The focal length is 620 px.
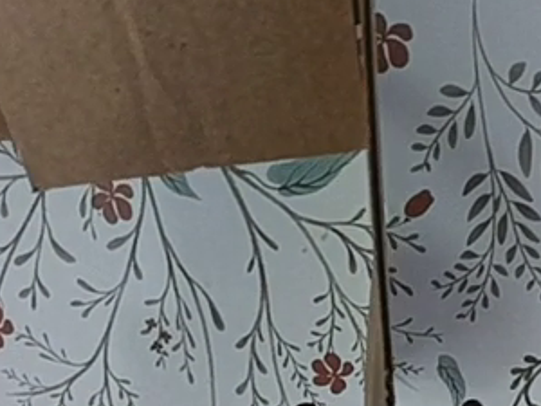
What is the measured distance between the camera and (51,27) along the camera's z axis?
0.082m

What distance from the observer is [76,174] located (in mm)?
99

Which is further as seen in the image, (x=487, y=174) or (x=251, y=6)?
(x=487, y=174)

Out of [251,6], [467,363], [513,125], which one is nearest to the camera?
[251,6]

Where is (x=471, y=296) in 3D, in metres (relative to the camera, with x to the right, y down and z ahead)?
(0.061, 0.030, 0.182)

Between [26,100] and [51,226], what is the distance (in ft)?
0.381

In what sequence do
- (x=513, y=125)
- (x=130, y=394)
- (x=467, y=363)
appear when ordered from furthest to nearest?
(x=130, y=394) > (x=467, y=363) > (x=513, y=125)

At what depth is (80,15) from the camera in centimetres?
8.0

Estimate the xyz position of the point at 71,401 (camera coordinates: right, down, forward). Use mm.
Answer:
(-75, 74, 215)

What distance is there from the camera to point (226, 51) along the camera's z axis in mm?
82

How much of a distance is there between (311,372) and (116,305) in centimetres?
6.7

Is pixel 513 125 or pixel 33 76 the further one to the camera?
pixel 513 125

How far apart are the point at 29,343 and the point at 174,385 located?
0.055 meters

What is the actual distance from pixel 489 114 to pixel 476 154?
12 millimetres

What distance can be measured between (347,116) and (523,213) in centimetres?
10.8

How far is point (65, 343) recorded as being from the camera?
208 millimetres

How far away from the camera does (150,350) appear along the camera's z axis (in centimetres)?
20.3

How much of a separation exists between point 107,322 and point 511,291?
0.132m

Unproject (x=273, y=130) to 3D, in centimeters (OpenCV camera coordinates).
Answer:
(0.0, -1.1, 9.1)

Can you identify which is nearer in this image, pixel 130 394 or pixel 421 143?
pixel 421 143

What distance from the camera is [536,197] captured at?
0.171m

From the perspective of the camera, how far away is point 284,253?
187 mm

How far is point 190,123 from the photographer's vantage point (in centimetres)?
9.1
